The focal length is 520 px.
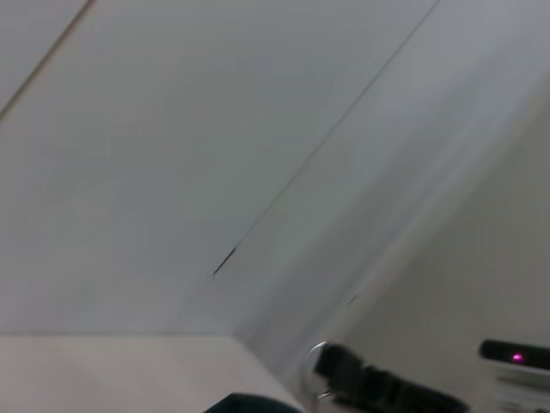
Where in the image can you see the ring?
(314, 371)

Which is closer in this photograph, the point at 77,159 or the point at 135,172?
the point at 77,159

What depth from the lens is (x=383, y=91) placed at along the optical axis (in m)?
0.679

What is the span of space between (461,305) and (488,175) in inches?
17.05

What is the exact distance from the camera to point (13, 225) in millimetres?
371

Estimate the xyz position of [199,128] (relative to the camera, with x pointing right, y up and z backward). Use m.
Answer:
(-0.060, 0.069, -0.449)

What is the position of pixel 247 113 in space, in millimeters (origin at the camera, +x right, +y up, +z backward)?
(-20, 89, -487)

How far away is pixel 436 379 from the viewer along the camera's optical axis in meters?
1.649

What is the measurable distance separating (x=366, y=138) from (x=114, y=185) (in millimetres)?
419

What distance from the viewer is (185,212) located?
518 millimetres

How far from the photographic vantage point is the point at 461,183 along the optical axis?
4.862 ft

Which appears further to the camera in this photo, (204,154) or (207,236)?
(207,236)

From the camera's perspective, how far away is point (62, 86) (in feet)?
1.067

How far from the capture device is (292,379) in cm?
150.5

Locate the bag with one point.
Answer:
[250,403]

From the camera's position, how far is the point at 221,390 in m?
0.672

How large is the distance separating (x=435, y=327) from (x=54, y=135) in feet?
5.098

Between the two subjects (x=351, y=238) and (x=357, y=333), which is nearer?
(x=351, y=238)

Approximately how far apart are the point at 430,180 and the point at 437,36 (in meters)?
0.526
